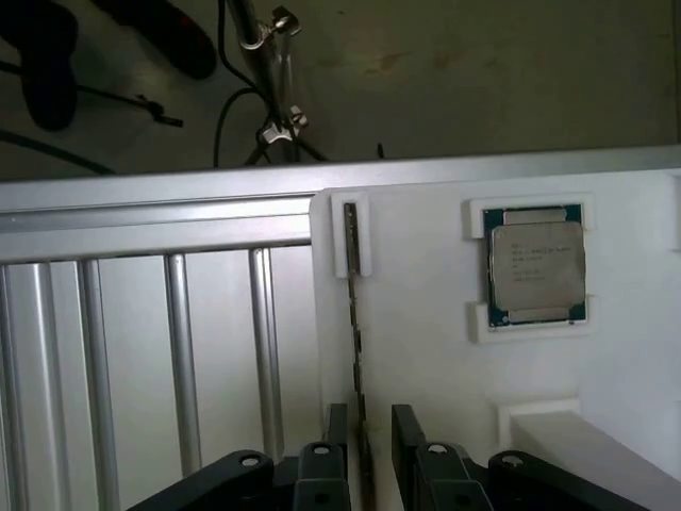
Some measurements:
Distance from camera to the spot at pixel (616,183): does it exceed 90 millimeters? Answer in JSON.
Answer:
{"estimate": true}
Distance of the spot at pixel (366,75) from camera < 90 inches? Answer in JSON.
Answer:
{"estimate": true}
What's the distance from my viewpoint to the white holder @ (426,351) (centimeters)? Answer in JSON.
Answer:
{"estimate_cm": 19.2}
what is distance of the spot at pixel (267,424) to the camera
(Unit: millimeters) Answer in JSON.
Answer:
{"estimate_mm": 200}
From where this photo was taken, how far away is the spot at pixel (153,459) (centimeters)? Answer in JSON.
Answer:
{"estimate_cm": 19.7}
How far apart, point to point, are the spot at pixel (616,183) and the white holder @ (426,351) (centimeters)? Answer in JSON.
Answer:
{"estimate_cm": 12.0}
